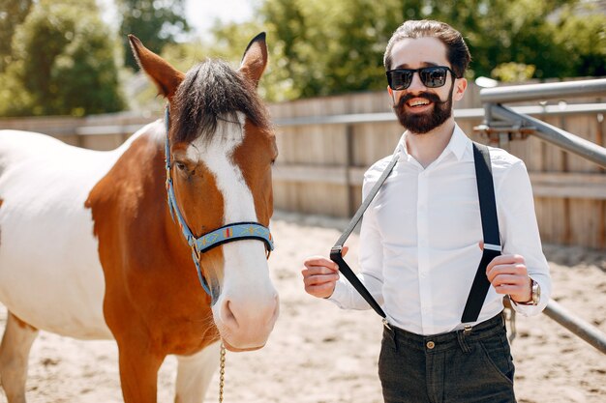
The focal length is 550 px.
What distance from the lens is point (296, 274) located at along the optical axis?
5.87 metres

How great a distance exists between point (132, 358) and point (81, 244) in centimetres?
62

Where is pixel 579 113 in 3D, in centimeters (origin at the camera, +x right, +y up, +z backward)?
(251, 80, -502)

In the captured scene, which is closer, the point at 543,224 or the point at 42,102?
the point at 543,224

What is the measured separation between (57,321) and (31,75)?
66.4ft

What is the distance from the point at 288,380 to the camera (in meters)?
3.55

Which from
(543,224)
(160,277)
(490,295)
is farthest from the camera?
(543,224)

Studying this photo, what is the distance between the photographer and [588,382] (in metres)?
3.14

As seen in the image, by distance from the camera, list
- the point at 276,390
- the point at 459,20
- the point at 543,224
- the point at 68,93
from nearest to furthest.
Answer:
the point at 276,390, the point at 543,224, the point at 459,20, the point at 68,93

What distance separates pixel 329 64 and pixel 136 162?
34.2ft

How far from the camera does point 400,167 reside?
181 cm

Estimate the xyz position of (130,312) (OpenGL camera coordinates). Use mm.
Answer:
(-698, -450, -2234)

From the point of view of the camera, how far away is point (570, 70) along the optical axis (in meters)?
10.7

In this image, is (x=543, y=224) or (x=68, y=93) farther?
(x=68, y=93)

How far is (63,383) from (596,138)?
5224 millimetres

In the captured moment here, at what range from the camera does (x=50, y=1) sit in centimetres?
2144

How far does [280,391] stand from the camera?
11.1 feet

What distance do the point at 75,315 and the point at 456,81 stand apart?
6.55ft

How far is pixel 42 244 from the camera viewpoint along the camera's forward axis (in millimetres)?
2678

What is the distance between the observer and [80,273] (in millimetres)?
2504

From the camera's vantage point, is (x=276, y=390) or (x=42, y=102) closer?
(x=276, y=390)

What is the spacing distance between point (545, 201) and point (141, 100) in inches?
803

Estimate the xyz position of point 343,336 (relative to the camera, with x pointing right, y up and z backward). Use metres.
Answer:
(0.31, -1.04, -4.23)
